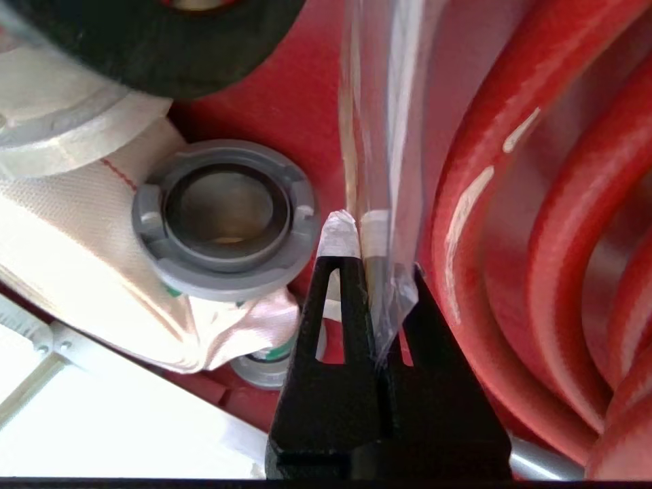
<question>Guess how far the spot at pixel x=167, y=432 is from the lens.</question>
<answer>16.1 in</answer>
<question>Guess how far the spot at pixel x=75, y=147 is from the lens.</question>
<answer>6.5 in</answer>
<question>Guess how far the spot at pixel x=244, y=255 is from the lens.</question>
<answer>9.9 in</answer>
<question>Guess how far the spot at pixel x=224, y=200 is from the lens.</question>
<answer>10.7 in</answer>
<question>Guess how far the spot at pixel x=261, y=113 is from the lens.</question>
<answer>10.6 in</answer>
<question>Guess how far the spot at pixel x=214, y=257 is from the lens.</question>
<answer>9.7 in</answer>
